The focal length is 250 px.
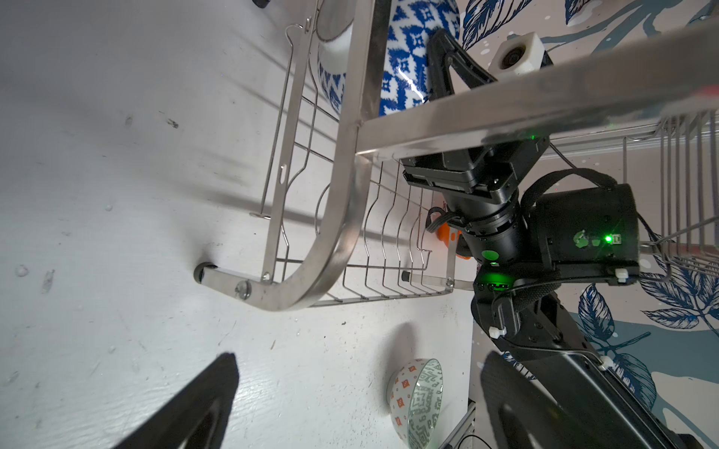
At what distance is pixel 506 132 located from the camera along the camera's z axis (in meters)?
0.069

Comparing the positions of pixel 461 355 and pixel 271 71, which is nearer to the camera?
pixel 271 71

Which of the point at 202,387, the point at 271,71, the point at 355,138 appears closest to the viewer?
the point at 202,387

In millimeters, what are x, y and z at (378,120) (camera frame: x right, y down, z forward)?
(8, -34, 94)

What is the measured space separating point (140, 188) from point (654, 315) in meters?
0.931

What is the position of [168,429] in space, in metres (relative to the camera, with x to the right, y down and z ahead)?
(-0.047, 0.049, 0.062)

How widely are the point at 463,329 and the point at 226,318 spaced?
64.0 centimetres

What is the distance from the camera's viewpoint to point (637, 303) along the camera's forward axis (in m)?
0.587

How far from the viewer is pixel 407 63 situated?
156mm

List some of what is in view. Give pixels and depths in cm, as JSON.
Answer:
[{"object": "dark blue bowl", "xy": [409, 58], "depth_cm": 15.5}, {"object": "dish rack", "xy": [341, 240], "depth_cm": 9.9}]

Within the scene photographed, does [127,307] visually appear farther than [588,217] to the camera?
No

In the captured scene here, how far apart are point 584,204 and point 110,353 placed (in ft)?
1.125

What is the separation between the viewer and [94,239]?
0.149 m

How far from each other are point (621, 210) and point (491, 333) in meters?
0.138

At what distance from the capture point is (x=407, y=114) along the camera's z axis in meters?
0.087

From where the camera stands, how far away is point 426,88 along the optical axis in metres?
0.166

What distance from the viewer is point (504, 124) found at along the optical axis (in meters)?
0.068

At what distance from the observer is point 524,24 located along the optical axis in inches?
16.64
